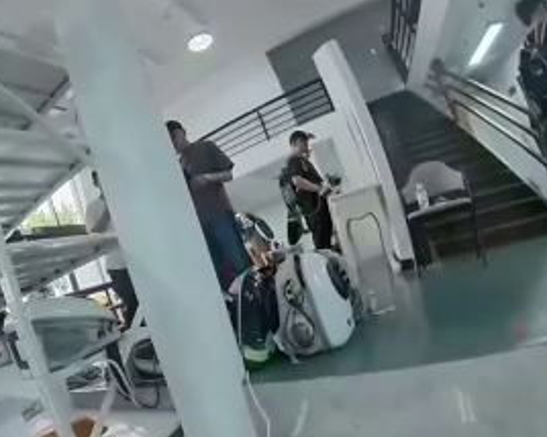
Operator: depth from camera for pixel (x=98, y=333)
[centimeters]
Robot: I'd say 83.8 cm.
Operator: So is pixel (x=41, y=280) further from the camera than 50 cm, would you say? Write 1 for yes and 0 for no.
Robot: 1
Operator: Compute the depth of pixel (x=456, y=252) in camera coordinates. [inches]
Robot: Looks like 94.6 in.
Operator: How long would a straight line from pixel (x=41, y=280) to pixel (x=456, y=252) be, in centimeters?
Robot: My estimate is 280.1 cm.
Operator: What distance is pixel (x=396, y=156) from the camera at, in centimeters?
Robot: It's 261.1 cm away.
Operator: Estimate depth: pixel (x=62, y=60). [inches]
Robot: Approximately 43.8 in.
